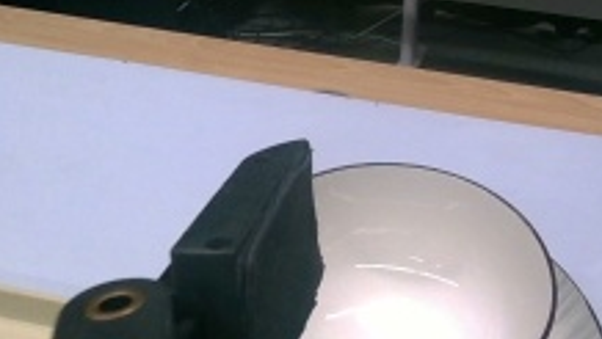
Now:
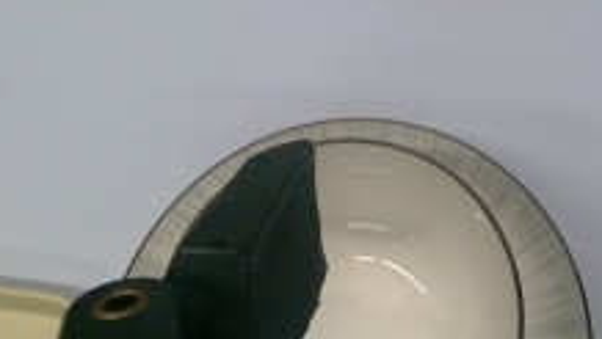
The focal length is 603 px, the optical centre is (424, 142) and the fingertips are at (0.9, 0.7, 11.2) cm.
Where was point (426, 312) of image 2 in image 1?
out of view
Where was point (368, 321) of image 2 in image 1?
out of view
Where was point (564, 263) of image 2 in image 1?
[581, 310]
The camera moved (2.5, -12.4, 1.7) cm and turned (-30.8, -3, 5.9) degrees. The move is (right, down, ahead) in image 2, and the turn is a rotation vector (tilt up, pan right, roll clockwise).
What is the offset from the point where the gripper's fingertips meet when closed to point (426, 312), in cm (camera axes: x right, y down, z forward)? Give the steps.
In image 1: out of view, so can't triangulate
Depth by eye: about 23.9 cm
Right of the camera = (x - centre x) * depth / focal length = (426 - 424) * 23.9 / 603 = 0.1 cm
Down from the camera = (y - centre y) * depth / focal length = (312 - 142) * 23.9 / 603 = 6.7 cm
From the fingertips = (right, down, depth) - fingertips = (0.1, 6.7, 23.9) - (0.9, 0.7, 11.2) = (-0.8, 6.0, 12.7) cm
Is that point where the fingertips would close? no
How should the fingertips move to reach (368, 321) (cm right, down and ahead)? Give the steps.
In image 1: out of view, so can't triangulate
Depth by eye: about 24.2 cm
Right of the camera = (x - centre x) * depth / focal length = (368 - 424) * 24.2 / 603 = -2.2 cm
Down from the camera = (y - centre y) * depth / focal length = (321 - 142) * 24.2 / 603 = 7.2 cm
From the fingertips = (right, down, depth) - fingertips = (-2.2, 7.2, 24.2) - (0.9, 0.7, 11.2) = (-3.1, 6.5, 13.0) cm
Is that point where the fingertips would close? no
